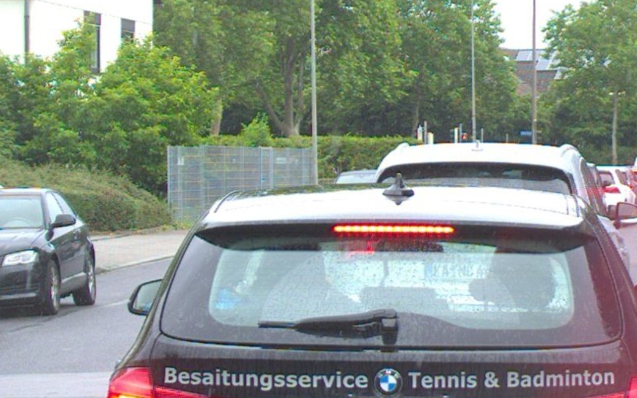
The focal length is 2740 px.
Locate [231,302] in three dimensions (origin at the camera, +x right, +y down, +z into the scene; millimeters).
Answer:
(-280, 333, 8830)

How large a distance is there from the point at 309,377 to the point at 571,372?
0.67 metres

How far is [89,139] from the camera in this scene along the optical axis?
64297mm

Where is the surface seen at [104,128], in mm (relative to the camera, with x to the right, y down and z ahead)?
(-5047, -1640, 64633)

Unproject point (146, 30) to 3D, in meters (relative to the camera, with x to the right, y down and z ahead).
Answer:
(-4.90, -4.77, 77.93)

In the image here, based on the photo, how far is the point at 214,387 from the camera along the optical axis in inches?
281

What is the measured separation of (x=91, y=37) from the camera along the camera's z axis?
67071 mm

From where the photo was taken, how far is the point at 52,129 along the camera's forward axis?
6636 cm

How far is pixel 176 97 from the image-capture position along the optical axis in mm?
65387

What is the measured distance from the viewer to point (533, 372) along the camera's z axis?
23.4 ft

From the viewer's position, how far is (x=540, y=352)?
7.07m

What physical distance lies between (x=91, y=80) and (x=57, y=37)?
17.8 ft

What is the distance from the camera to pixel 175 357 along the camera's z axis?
7116 mm

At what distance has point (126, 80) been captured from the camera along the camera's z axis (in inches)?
2598
